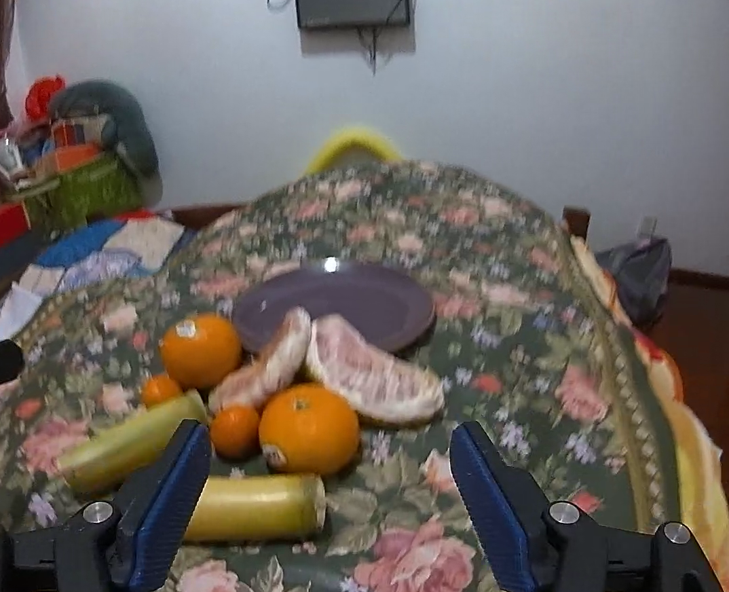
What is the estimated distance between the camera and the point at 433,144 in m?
1.501

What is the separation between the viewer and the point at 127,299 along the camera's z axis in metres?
0.416

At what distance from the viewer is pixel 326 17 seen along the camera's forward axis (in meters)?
1.224

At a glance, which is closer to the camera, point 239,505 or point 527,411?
point 239,505

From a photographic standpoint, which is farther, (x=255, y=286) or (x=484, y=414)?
(x=255, y=286)

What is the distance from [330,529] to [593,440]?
21.0 cm

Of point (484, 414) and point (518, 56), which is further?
point (518, 56)

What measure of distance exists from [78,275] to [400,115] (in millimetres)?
1198

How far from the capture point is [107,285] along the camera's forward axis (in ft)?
1.633

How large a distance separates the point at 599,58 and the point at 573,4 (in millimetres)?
225

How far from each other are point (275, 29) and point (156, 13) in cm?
54.5

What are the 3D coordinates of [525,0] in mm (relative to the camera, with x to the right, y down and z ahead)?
(596, -1062, 1150)

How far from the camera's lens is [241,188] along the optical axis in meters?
1.677

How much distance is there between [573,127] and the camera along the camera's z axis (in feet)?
4.499

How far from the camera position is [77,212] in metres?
1.328

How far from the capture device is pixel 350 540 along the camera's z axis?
0.202m

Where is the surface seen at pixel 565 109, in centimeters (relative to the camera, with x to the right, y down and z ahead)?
(76.2, -70.4, 134.0)

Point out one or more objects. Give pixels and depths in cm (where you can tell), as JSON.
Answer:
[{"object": "empty purple plate", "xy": [334, 300], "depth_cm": 42.4}, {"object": "floral-clothed table", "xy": [476, 561]}]
